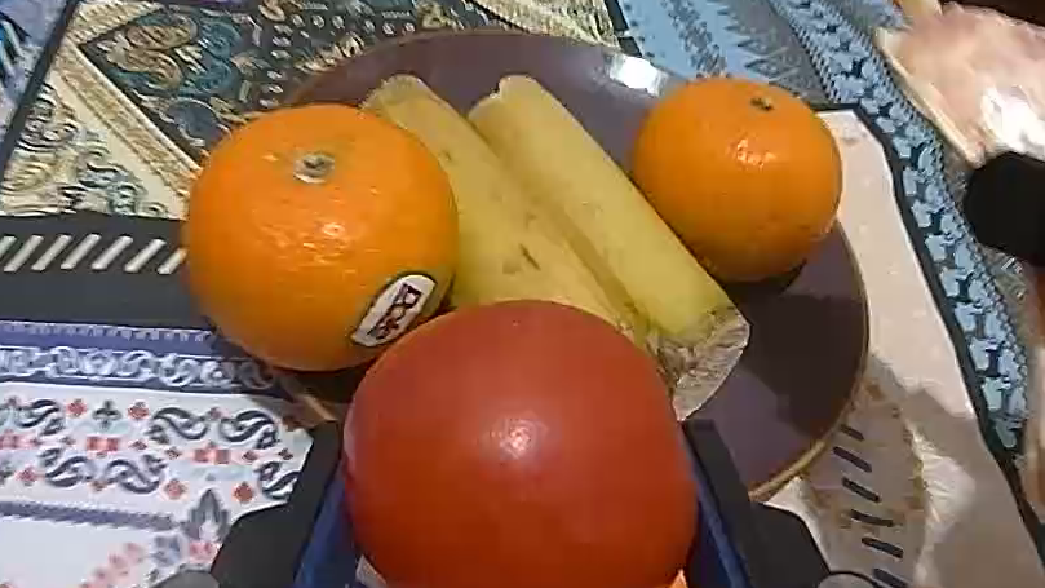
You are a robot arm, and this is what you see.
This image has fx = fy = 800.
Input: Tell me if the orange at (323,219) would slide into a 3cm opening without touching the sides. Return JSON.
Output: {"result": false}
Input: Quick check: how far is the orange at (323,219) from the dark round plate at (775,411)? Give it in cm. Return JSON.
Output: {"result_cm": 13.3}
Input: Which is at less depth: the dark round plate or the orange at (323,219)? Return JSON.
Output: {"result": "orange"}
